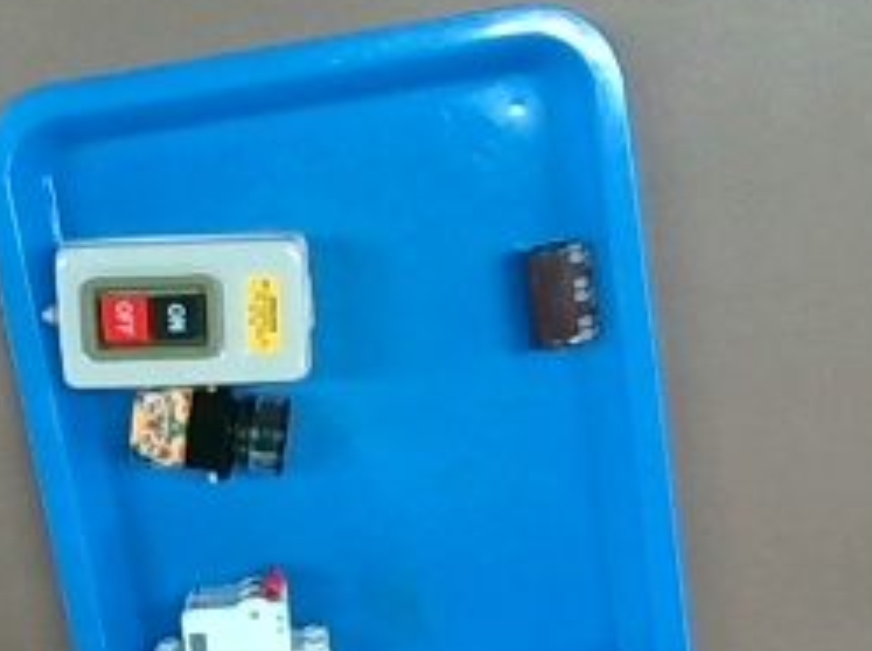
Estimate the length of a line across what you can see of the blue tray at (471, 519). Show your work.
Physical size ≈ 26.1 cm
Opposite edges: (41, 478), (656, 375)
Size in pixels = √((656 − 41)² + (478 − 375)²) = 624 px
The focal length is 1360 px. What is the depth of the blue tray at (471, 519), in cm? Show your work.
Distance from the camera = focal length × physical size / size in pixels = 1360 × 26.1 / 624 = 56.9 cm
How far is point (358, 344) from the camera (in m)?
0.587
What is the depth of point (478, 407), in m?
0.593
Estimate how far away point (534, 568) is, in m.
0.610
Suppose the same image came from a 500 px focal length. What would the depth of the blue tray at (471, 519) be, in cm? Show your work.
Distance from the camera = focal length × physical size / size in pixels = 500 × 26.1 / 624 = 20.9 cm
